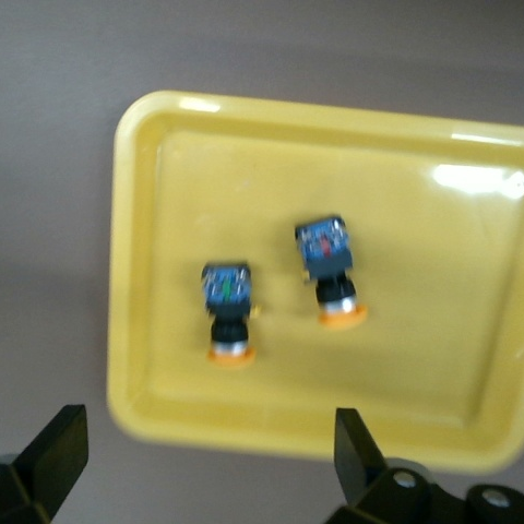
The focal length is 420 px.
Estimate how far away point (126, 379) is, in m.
0.33
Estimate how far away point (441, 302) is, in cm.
33.7
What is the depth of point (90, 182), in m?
0.32
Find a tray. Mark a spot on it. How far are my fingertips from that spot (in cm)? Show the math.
Where the fingertips would meet: at (215, 417), depth: about 16.4 cm
Tray: at (153, 218), depth: about 32.5 cm
Ahead = object depth - fingertip depth = 32.5 - 16.4 = 16.1 cm
Right of the fingertips: about -5.8 cm
Down from the fingertips: about -9.4 cm
Total distance = sqrt(ahead^2 + right^2 + down^2) = sqrt(16.1^2 + (-5.8)^2 + (-9.4)^2) = 19.5 cm
